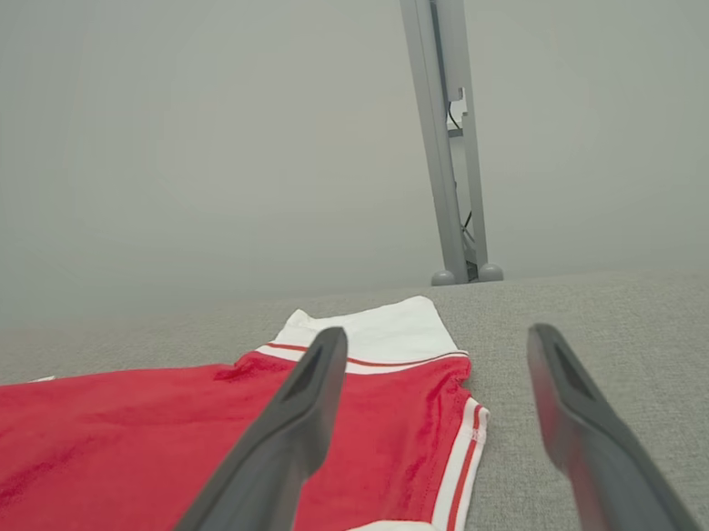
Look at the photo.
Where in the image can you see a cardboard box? I don't see a cardboard box.
